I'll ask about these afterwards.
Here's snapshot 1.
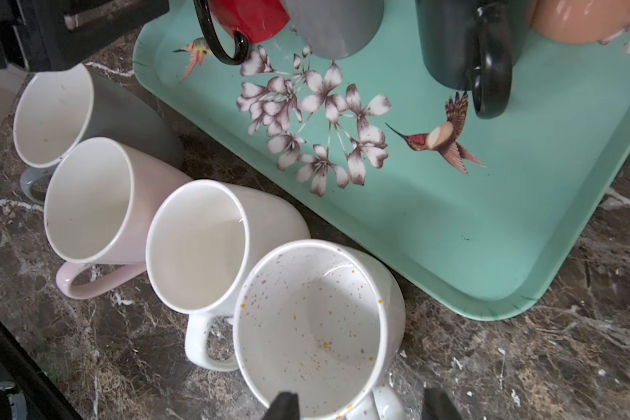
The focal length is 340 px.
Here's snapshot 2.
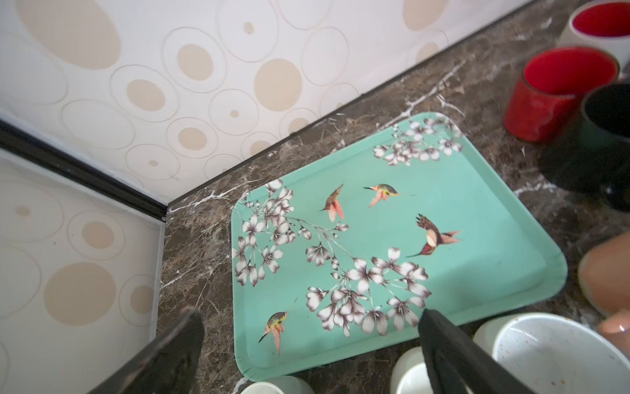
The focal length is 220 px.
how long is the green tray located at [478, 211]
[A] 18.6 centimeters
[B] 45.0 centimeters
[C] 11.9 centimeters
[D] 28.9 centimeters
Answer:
[B]
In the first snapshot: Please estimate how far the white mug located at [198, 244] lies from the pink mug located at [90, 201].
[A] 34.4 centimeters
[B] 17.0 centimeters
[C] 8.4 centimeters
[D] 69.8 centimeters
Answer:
[C]
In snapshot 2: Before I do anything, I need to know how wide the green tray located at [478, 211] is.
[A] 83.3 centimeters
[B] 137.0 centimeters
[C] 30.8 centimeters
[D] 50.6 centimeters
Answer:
[C]
